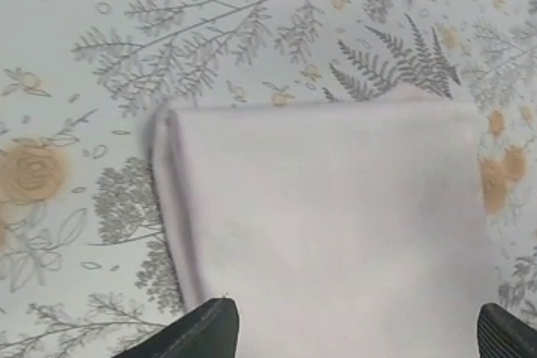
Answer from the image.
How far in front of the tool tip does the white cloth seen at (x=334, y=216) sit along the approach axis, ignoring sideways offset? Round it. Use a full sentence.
The fingertips would draw even with the white cloth seen at (x=334, y=216) after a forward move of 7 in.
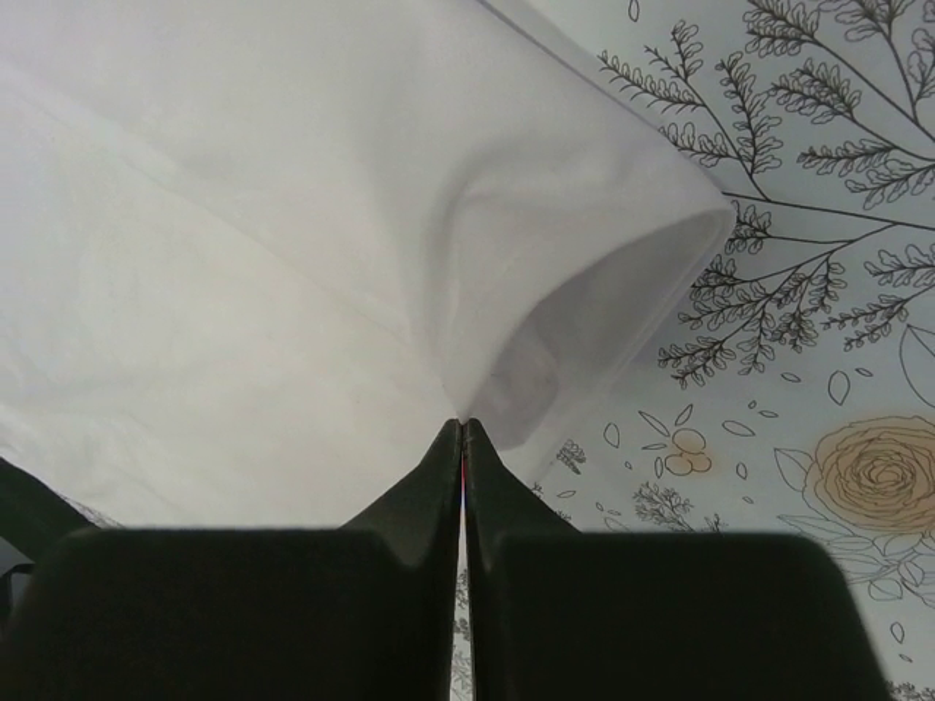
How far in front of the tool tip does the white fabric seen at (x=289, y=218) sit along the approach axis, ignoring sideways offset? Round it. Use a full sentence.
The fingertips would draw even with the white fabric seen at (x=289, y=218) after a forward move of 3 in.
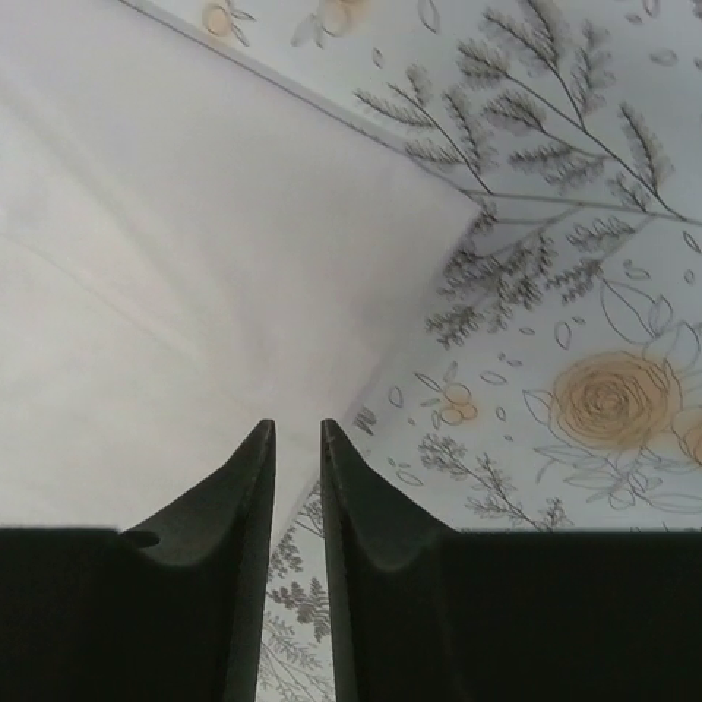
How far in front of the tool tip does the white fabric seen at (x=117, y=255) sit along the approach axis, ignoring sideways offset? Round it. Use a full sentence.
The fingertips would draw even with the white fabric seen at (x=117, y=255) after a forward move of 4 in.
